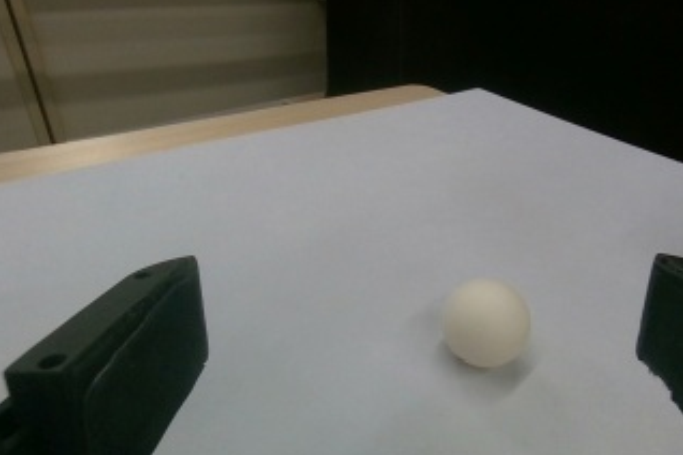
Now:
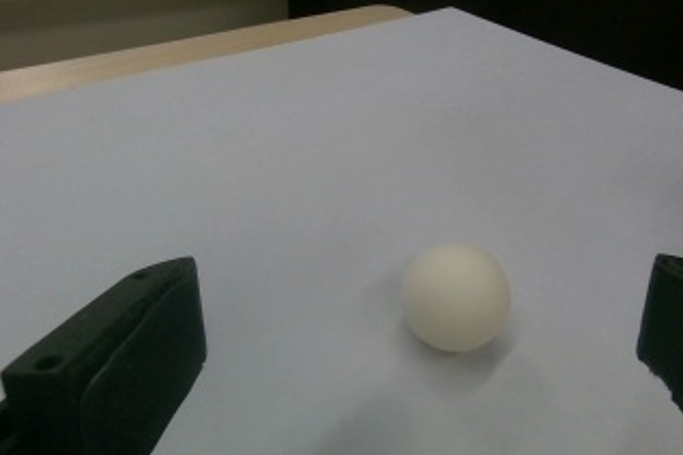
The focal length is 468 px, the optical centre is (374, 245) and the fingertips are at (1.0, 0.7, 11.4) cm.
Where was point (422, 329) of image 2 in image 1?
[459, 348]
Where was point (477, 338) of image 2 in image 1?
[505, 353]
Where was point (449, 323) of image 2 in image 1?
[482, 340]
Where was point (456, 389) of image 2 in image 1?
[486, 399]
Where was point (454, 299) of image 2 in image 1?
[486, 320]
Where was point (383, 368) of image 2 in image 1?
[425, 379]
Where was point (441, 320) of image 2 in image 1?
[475, 338]
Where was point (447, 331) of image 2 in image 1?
[480, 347]
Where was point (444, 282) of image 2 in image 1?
[478, 308]
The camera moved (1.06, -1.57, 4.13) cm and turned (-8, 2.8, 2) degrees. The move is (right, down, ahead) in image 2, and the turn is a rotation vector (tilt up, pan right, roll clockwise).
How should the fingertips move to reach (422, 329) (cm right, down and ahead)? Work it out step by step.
In image 1: (459, 348)
Lens distortion: small
Without the rotation = (459, 348) rotated by (8, -2.8, -2) degrees = (436, 278)
Shift in y = 278 - 329 = -51 px
Pixels from centre = 278 - 245 = 33 px
Depth = (focal length * move down - pixels from centre * move ahead) / shift = (468 * (-1.57) - 33 * 4.13) / (-51) = (-734.76 - 136.29) / (-51) = -871.05 / (-51) = 17.1 cm
Right of the camera = (x - centre x) * depth / focal length = (422 - 374) * 17.1 / 468 = 1.8 cm
Down from the camera = (y - centre y) * depth / focal length = (329 - 245) * 17.1 / 468 = 3.1 cm
Offset = (right, down, depth) - fingertips = (1.8, 3.1, 17.1) - (1.0, 0.7, 11.4) = (0.8, 2.4, 5.7) cm
Is that point where the fingertips would close? no
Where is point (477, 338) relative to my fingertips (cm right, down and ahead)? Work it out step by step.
In image 1: (505, 353)
Lens distortion: small
Without the rotation = (505, 353) rotated by (8, -2.8, -2) degrees = (481, 281)
Shift in y = 281 - 338 = -57 px
Pixels from centre = 281 - 245 = 36 px
Depth = (focal length * move down - pixels from centre * move ahead) / shift = (468 * (-1.57) - 36 * 4.13) / (-57) = (-734.76 - 148.68) / (-57) = -883.44 / (-57) = 15.5 cm
Right of the camera = (x - centre x) * depth / focal length = (477 - 374) * 15.5 / 468 = 3.4 cm
Down from the camera = (y - centre y) * depth / focal length = (338 - 245) * 15.5 / 468 = 3.1 cm
Offset = (right, down, depth) - fingertips = (3.4, 3.1, 15.5) - (1.0, 0.7, 11.4) = (2.4, 2.4, 4.1) cm
Is that point where the fingertips would close? no
